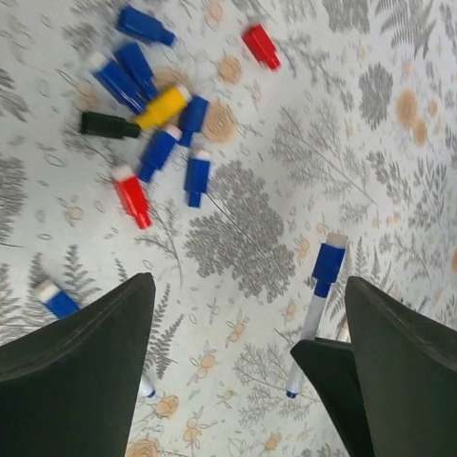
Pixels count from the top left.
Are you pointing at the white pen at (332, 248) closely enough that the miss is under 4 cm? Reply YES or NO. NO
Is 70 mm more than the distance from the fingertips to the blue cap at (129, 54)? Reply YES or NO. NO
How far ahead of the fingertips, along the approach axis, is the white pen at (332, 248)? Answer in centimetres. 7.2 cm
